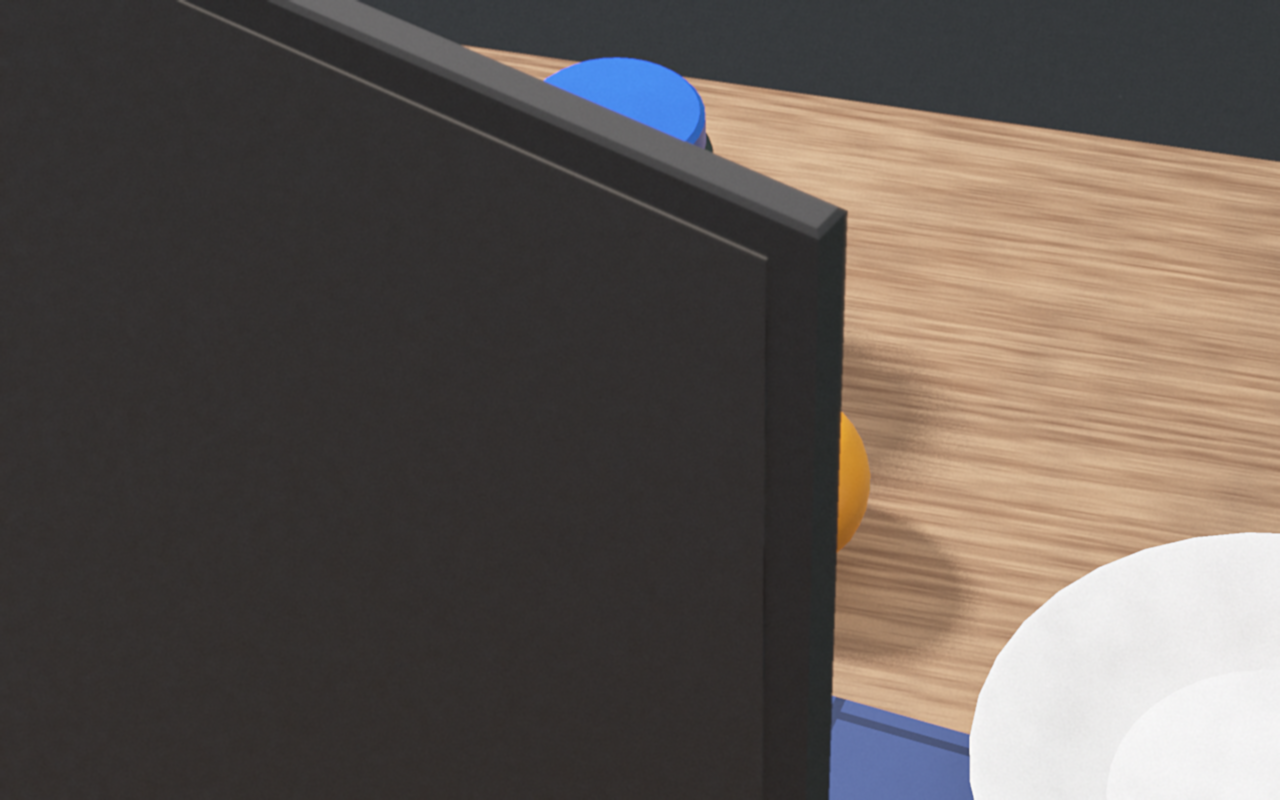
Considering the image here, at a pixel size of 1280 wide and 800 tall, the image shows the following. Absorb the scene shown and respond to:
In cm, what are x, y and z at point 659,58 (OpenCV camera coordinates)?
(1.6, -28.0, 255.9)

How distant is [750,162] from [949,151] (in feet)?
0.253

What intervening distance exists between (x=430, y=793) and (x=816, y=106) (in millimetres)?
638

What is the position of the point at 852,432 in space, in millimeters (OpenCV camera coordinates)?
(70, 11, 1027)

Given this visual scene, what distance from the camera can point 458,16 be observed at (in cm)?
260.6

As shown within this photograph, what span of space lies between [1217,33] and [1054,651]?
1.652 metres

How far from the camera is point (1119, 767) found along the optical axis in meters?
0.979

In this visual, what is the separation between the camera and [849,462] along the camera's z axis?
1.017 m

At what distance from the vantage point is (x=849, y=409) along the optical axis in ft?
3.624

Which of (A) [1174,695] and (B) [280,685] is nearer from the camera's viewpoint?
(B) [280,685]

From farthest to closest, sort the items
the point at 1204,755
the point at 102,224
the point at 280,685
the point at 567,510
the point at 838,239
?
the point at 1204,755 > the point at 280,685 > the point at 102,224 > the point at 567,510 > the point at 838,239

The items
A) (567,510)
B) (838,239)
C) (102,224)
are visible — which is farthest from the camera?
(102,224)

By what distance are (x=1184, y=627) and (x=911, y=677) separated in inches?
3.54

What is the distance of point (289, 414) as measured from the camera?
578 millimetres

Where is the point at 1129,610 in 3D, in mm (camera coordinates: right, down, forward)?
(159, 68, 1011)

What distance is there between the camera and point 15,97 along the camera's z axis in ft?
1.869

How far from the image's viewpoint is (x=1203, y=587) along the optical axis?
3.337 ft

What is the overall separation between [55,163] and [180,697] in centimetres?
14.6

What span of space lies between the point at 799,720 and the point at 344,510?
102 millimetres

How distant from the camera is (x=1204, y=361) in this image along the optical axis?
1119mm

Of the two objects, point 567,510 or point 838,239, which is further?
point 567,510

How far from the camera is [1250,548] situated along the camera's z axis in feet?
3.355
